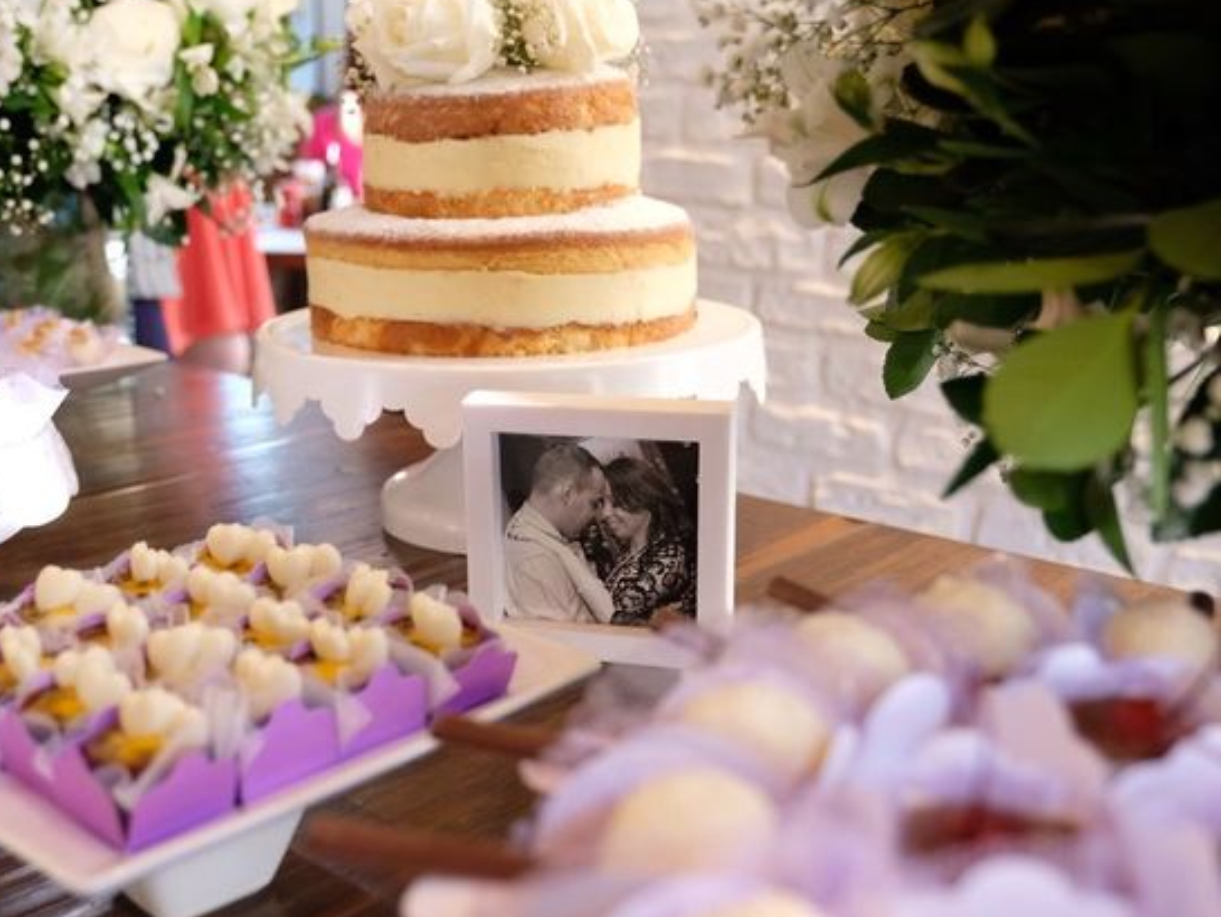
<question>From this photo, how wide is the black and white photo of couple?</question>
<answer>I'd put it at 10.1 cm.</answer>
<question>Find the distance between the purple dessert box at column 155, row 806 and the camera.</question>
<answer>The camera is 77.7 cm from the purple dessert box at column 155, row 806.</answer>
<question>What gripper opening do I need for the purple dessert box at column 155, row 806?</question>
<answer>That'd be about 5.0 cm.</answer>
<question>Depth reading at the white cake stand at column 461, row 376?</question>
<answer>Close to 123.9 cm.</answer>
